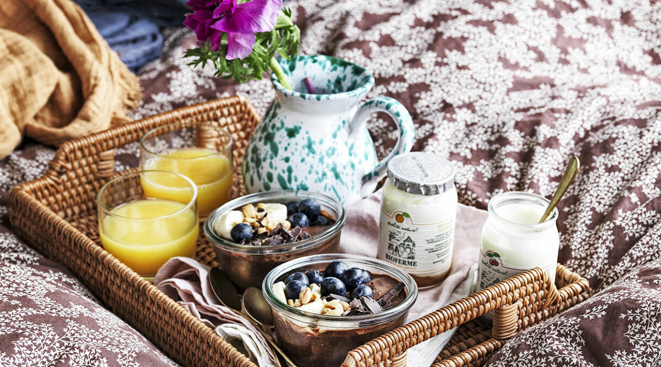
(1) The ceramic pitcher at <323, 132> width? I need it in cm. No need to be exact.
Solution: 15
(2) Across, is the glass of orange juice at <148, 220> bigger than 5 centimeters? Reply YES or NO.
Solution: YES
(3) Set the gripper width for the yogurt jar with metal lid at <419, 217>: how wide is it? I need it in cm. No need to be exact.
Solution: 6
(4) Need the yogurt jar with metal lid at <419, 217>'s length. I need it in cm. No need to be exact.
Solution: 11
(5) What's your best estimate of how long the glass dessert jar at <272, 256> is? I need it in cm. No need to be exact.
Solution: 11
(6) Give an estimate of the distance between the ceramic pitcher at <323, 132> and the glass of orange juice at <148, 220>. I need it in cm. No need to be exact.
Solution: 17
